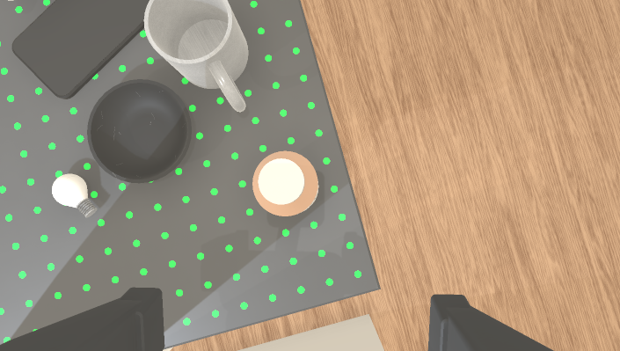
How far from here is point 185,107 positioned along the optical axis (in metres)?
0.439

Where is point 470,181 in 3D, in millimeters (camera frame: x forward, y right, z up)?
(1305, 407, -16)

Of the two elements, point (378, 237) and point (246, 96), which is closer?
point (246, 96)

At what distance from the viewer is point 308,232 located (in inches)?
17.99

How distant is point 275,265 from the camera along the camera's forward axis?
1.496 ft

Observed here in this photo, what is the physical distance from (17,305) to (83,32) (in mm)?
245

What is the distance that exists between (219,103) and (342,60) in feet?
2.983

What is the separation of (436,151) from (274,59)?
91.7cm

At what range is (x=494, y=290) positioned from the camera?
4.231 feet

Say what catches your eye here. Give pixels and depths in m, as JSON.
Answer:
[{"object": "bottle", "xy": [285, 184], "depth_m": 0.338}, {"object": "bulb", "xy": [73, 193], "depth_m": 0.439}, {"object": "phone", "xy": [90, 23], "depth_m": 0.463}, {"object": "mug", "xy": [195, 32], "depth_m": 0.464}, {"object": "bowl", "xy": [139, 131], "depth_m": 0.461}]

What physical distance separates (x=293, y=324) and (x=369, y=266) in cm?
89.6

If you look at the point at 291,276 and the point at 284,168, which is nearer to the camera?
the point at 284,168

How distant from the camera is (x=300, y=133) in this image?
1.514ft

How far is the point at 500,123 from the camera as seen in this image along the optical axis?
51.61 inches

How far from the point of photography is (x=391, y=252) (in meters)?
1.300

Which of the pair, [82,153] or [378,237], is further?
[378,237]

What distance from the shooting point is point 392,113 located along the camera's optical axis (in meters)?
1.318

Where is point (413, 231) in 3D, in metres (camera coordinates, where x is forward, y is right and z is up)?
(1.302, 0.261, -0.141)
